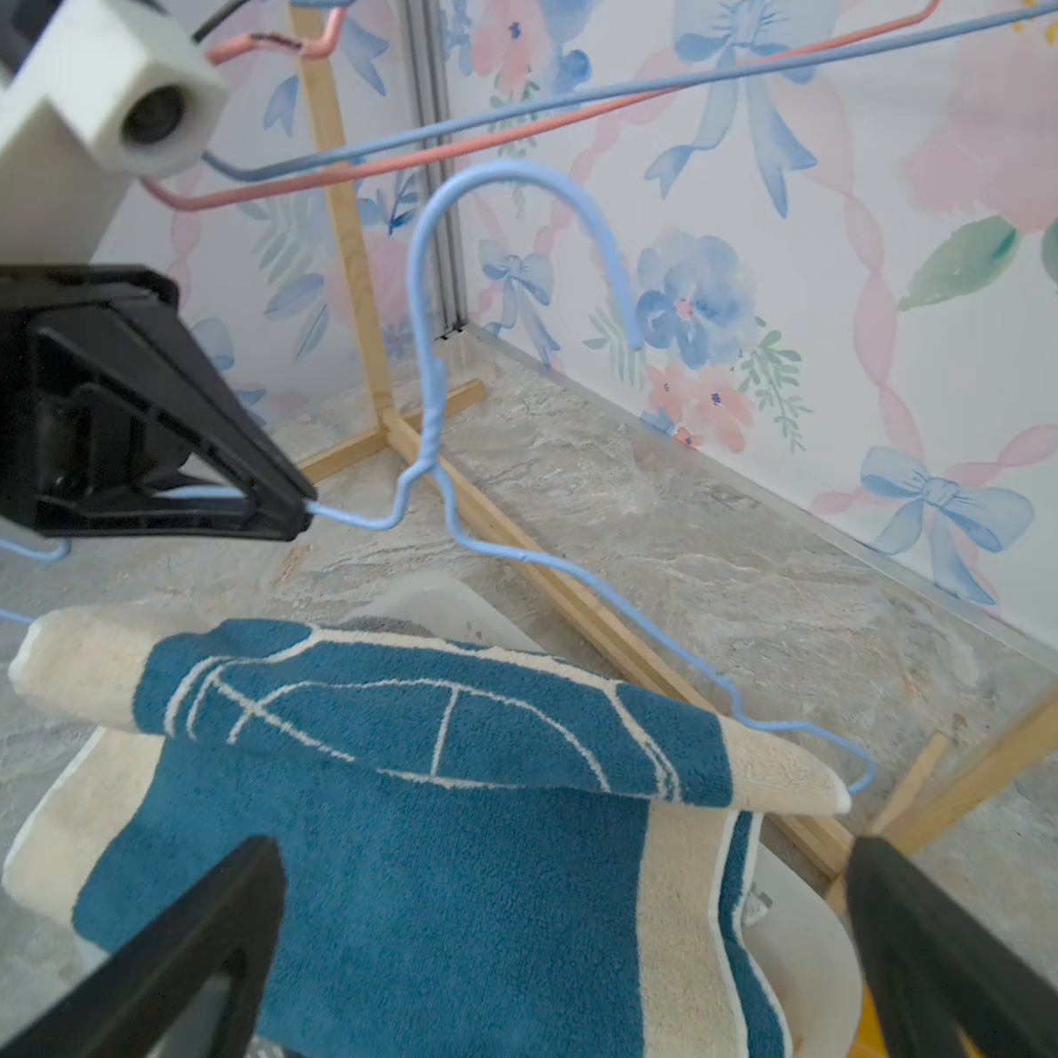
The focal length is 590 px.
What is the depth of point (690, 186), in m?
0.580
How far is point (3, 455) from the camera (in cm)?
17.1
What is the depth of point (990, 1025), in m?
0.069
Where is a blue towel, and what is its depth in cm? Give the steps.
Position in the image: (512, 817)
Edges: (33, 815), (748, 880)
Size in the image = √((748 − 33)² + (880 − 815)²) = 718 px
Actual size ≈ 34.4 cm
Distance from the camera = focal length × actual size ÷ size in the image = 590 × 34.4 ÷ 718 = 28.3 cm
